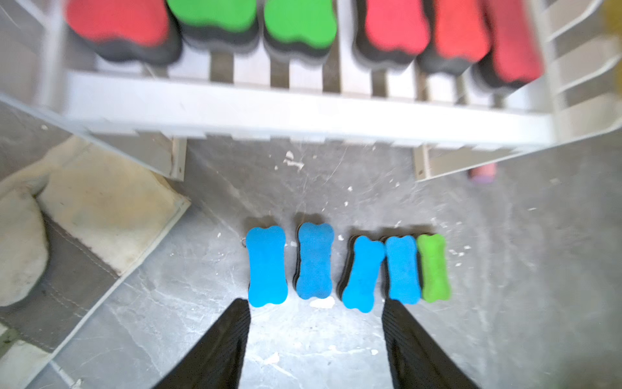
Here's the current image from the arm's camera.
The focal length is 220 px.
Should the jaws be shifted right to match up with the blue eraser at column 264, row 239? nope
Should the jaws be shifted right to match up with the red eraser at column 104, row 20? nope
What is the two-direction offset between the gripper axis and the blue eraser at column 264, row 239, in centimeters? left by 4.8 cm, then down by 5.3 cm
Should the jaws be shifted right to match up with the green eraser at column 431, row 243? yep
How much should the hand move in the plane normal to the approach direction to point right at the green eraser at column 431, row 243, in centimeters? right by 13.9 cm, then down by 8.0 cm
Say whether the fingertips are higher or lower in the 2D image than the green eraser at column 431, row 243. lower
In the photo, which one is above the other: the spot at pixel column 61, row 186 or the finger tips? the spot at pixel column 61, row 186
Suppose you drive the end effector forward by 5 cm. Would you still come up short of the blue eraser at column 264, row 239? yep
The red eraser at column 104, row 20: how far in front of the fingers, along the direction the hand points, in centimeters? 4.5 cm
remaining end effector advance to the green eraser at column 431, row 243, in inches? 5.4 in
